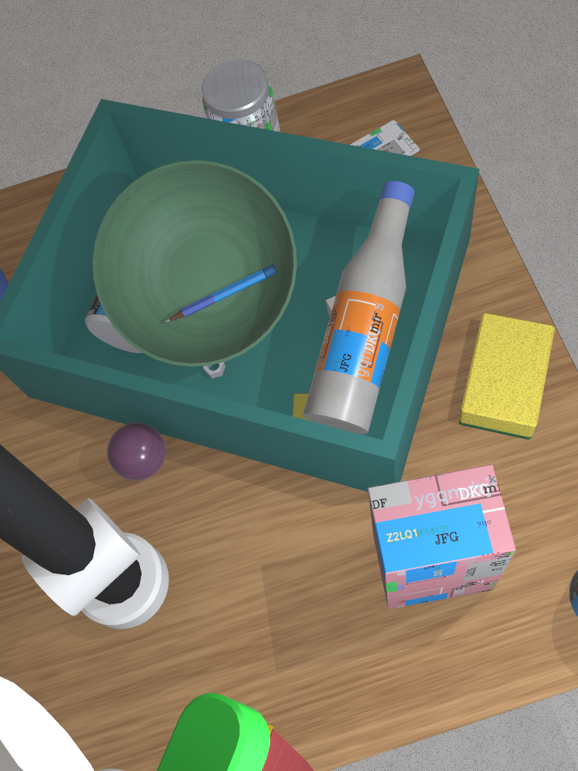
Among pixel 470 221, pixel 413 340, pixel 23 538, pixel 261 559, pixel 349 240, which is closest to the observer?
pixel 23 538

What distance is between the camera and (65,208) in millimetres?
854

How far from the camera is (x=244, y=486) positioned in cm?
83.4

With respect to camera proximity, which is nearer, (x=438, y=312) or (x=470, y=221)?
(x=438, y=312)

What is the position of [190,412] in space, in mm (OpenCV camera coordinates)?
(-89, 24, 763)

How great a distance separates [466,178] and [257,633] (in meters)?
0.47

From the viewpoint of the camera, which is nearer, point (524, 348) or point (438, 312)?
point (438, 312)

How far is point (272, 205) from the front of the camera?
80.3 centimetres

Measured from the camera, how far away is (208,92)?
899mm

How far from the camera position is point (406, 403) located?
28.32 inches

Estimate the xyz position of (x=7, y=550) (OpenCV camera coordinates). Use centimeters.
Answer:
(-27.7, 16.2, 83.6)

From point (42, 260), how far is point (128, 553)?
0.32 m

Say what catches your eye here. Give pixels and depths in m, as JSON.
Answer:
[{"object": "box", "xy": [440, 535], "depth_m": 0.626}, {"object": "pencil", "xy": [224, 293], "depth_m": 0.827}]

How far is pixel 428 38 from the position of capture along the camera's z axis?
2258 millimetres

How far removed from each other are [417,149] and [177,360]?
1.266 feet

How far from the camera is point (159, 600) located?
781 mm

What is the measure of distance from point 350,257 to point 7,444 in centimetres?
41.1

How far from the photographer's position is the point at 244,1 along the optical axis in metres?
2.39
